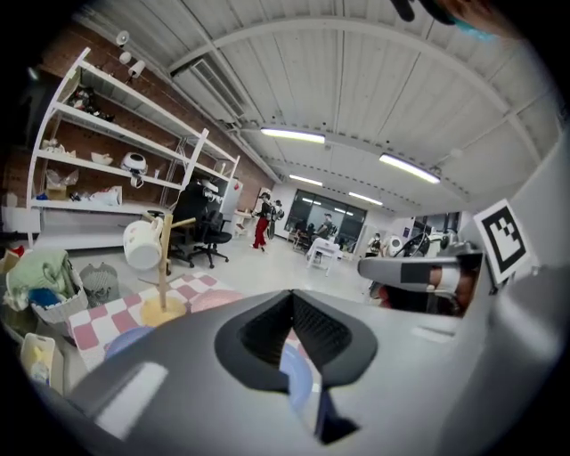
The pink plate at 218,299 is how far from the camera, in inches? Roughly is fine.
19

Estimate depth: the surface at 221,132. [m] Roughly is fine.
2.52

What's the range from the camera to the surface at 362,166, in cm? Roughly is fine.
291

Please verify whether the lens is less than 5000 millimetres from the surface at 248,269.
yes

